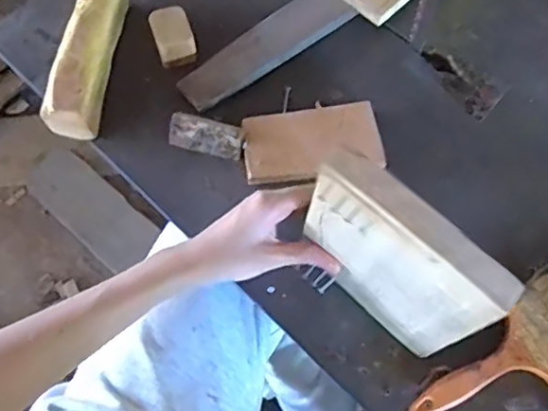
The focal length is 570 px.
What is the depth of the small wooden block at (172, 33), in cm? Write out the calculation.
Edges: (165, 7), (183, 65)
Real span ≈ 6.3 cm
Span in pixels = √((183 − 165)² + (65 − 7)²) = 61 px
Depth = focal length × real span / span in pixels = 570 × 6.3 / 61 = 58.9 cm
